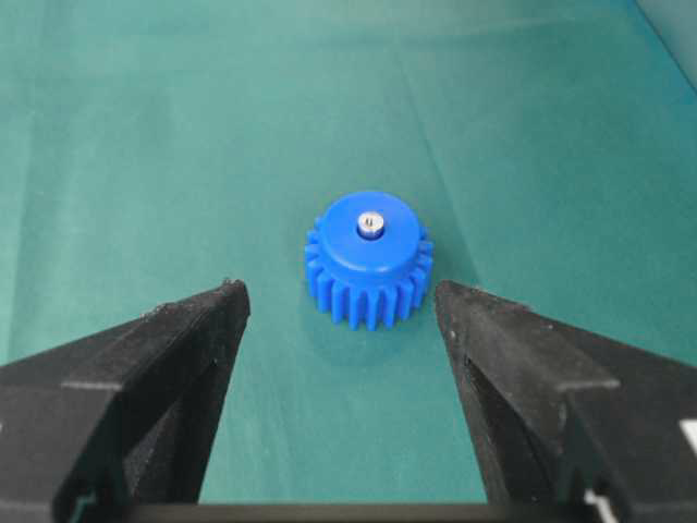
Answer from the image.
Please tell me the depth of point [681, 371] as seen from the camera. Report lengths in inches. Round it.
4 inches
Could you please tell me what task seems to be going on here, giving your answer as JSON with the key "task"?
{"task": "The gripper appears to be positioned to pick up or place the blue gear on the green surface"}
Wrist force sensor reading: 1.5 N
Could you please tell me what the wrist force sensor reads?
It reads 1.5 N.
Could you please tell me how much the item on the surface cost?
I'm afraid the photo can't tell me its price.
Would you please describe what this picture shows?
A blue toothed gear with a small metal pin at its centre sits on a green surface, with two dark gripper fingers in the foreground.
